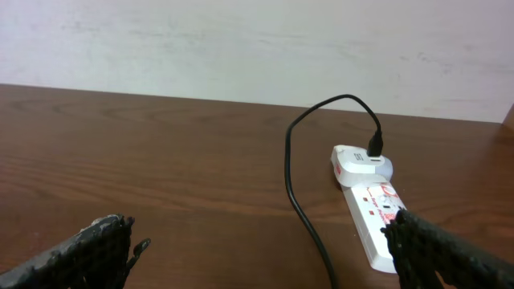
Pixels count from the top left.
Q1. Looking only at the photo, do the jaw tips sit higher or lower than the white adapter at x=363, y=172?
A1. lower

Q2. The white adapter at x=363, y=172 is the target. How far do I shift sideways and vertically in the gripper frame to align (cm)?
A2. 13.6 cm to the right, 9.8 cm down

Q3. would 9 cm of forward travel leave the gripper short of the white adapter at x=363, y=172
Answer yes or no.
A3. yes

